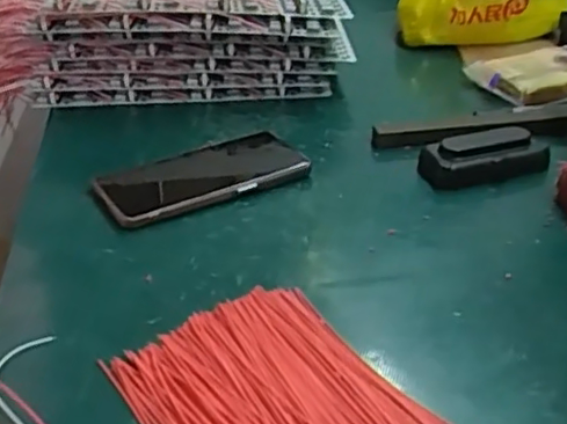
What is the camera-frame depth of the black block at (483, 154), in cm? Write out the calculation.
Edges: (417, 170), (548, 145)
Actual size parallel to the image plane ≈ 11.1 cm
Size in pixels = √((548 − 417)² + (170 − 145)²) = 133 px
Focal length ≈ 700 px
Distance from the camera = focal length × actual size / size in pixels = 700 × 11.1 / 133 = 58.4 cm
